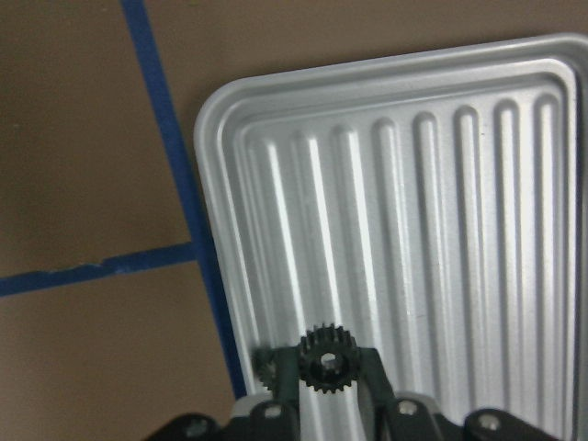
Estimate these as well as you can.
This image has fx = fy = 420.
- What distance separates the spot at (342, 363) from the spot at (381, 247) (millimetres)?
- About 88 mm.
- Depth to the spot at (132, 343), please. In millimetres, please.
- I'd say 230 mm.
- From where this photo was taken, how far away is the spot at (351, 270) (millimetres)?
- Around 224 mm.
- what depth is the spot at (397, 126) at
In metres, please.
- The depth is 0.208 m.
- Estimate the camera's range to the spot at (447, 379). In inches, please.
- About 9.6 in.
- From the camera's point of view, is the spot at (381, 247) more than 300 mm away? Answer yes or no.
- No.
